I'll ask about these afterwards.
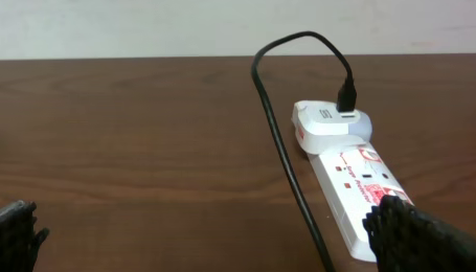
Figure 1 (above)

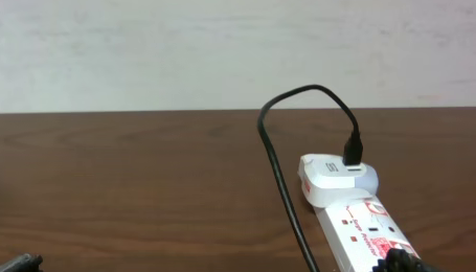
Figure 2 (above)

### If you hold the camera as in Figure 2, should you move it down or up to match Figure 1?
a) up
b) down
b

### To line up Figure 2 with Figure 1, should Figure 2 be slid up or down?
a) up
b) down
a

